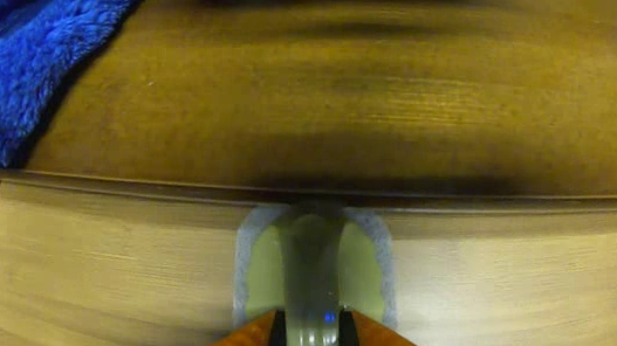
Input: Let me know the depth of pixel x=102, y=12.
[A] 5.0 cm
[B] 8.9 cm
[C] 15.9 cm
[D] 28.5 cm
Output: B
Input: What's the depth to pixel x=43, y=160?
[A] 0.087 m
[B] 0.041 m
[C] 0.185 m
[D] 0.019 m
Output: A
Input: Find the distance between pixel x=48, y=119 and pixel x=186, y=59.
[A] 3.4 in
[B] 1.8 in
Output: B
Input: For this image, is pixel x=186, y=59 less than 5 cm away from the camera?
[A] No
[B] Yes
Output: A
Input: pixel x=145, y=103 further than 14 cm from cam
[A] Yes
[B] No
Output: B
